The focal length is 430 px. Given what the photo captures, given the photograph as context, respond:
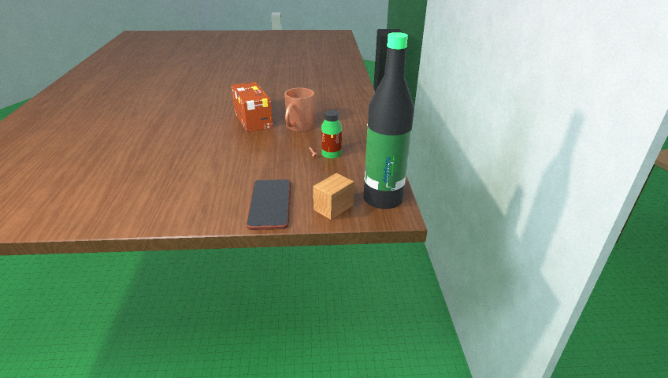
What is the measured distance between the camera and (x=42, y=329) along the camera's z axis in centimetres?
158.4

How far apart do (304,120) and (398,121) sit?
1.292 ft

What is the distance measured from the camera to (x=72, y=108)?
3.807 ft

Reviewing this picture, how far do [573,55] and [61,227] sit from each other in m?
1.00

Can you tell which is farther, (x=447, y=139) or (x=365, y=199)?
(x=447, y=139)

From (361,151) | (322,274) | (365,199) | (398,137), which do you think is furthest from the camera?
(322,274)

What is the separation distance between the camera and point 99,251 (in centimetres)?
73.0

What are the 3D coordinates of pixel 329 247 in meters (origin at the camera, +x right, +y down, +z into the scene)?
(-0.020, 0.268, 1.975)

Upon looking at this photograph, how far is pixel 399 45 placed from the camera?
0.65 metres

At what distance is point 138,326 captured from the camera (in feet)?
5.25

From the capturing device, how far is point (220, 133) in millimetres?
1045

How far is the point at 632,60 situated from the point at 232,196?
2.366 feet

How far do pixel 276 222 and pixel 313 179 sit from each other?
0.529 feet

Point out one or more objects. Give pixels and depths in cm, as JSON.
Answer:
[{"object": "block", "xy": [333, 195], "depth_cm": 74.2}, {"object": "bottle", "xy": [331, 135], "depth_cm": 91.8}, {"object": "phone", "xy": [269, 205], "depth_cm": 78.7}, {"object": "box", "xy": [252, 106], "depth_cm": 102.2}]

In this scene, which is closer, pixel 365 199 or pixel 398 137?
pixel 398 137

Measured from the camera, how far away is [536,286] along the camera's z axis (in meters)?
1.01

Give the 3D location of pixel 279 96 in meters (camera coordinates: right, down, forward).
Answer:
(-0.158, -0.266, 1.246)

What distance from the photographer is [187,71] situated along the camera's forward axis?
55.89 inches
